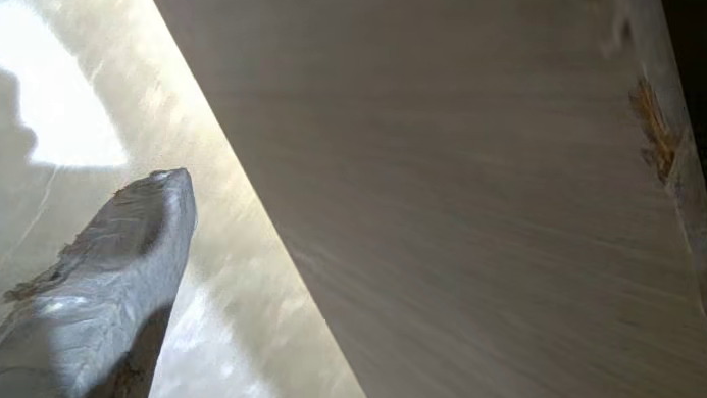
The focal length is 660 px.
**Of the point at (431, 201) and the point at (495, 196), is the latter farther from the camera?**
no

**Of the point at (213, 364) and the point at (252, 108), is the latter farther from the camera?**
no

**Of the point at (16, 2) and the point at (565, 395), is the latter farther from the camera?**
no

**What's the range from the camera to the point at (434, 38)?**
Looks like 11.7 cm.

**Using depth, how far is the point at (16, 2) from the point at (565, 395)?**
Around 43.8 cm, point to point.

